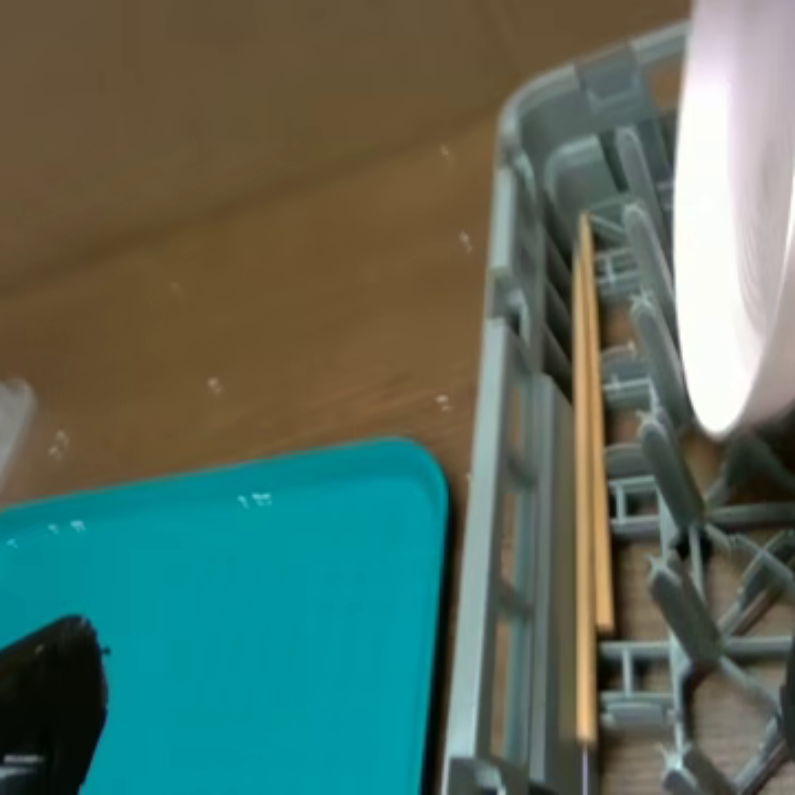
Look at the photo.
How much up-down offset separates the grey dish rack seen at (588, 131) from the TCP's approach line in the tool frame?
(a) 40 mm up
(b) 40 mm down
a
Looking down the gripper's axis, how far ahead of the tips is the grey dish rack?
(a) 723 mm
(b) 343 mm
b
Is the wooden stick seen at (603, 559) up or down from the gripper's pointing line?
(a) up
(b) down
b
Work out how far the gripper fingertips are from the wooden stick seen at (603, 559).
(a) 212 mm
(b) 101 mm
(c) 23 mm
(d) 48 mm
a
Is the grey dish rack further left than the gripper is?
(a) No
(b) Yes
a
